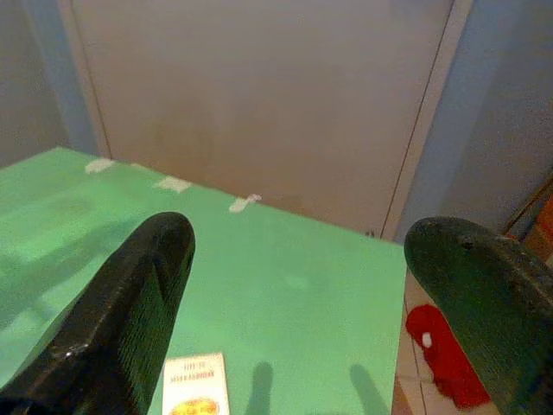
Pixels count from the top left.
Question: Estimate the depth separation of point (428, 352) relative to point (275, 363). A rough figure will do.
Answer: The additional distance from the camera to point (428, 352), beyond point (275, 363), is 57 cm.

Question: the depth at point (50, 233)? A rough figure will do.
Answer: From where the picture was taken, point (50, 233) is about 43 cm away.

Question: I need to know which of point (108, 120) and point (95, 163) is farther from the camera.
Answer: When point (108, 120) and point (95, 163) are compared by camera distance, the farther is point (108, 120).

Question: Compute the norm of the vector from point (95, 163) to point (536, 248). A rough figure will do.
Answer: A straight line from point (95, 163) to point (536, 248) would be 96 cm long.

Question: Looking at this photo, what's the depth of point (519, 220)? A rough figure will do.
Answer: Point (519, 220) has a depth from the camera of 91 cm.

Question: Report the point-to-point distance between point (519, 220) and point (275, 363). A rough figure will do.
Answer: The Euclidean distance from point (519, 220) to point (275, 363) measures 88 cm.

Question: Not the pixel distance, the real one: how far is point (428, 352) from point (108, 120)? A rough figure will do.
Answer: distance from point (428, 352) to point (108, 120) is roughly 106 cm

